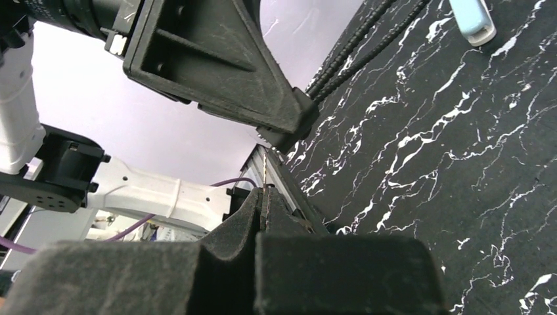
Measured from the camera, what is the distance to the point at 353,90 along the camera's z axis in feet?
1.828

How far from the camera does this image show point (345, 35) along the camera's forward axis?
2.154 feet

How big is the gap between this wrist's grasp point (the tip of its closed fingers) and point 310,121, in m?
0.045

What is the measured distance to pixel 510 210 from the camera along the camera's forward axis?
0.280m

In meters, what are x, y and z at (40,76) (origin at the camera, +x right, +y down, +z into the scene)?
(-0.481, -0.170, 0.568)

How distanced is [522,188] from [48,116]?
81.6 cm

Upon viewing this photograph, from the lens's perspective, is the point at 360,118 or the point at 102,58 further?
the point at 102,58

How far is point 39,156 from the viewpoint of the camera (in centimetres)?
35.0

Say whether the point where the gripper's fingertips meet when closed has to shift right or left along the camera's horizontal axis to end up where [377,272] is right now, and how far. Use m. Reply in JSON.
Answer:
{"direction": "right", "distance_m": 0.019}

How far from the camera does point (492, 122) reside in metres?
0.325

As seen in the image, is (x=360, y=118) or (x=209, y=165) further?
(x=209, y=165)

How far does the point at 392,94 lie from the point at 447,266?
0.907ft

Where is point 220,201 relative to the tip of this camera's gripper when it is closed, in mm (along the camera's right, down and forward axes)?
(-85, 47, 304)

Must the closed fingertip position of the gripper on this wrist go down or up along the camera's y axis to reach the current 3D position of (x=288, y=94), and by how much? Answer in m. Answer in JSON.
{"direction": "up", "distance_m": 0.049}

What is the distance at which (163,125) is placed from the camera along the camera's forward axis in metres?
0.694

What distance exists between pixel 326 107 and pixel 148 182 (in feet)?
1.244

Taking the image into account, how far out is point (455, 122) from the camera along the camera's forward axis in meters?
0.362

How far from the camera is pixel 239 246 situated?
0.235 ft

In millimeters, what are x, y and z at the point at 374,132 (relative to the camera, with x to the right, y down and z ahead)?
(157, -45, 468)

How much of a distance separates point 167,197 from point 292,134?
32.7cm

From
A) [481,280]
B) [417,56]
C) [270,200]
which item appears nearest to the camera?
[270,200]

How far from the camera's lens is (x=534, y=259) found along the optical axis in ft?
0.828

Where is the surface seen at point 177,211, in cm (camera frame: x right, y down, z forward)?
(-15.1, 7.6, 42.3)

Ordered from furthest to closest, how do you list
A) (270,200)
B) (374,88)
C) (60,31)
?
(60,31) → (374,88) → (270,200)

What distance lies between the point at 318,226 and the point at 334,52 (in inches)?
16.26

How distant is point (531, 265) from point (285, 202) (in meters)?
0.408
